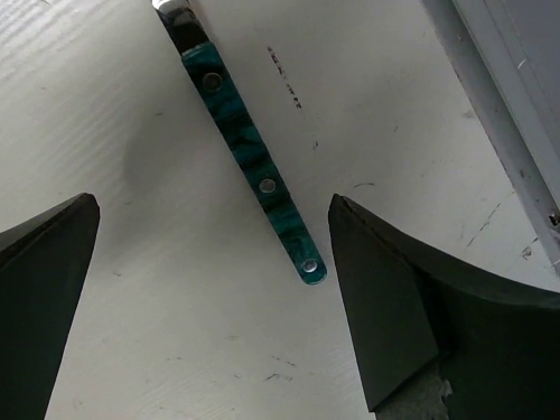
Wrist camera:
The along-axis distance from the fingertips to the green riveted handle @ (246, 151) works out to 2.3 centimeters.
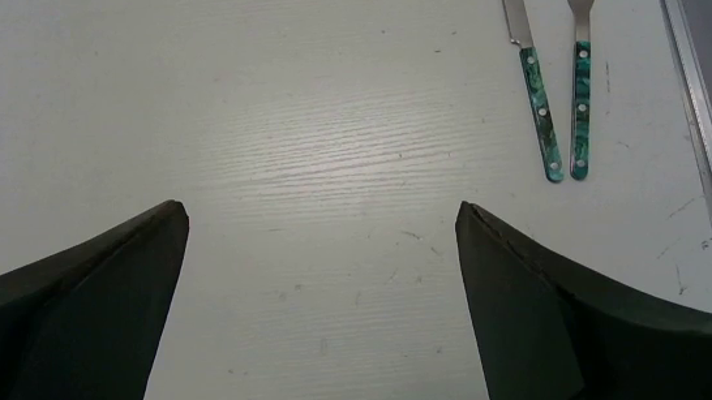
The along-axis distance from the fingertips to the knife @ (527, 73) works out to 24.7 centimeters.
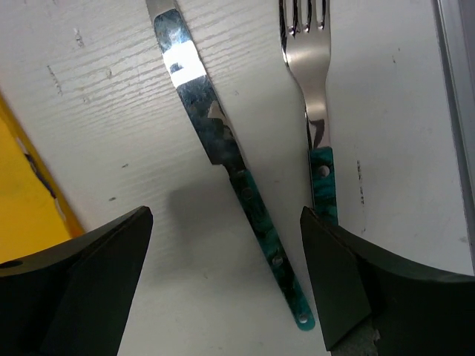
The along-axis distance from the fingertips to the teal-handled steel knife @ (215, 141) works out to 3.5 centimeters.
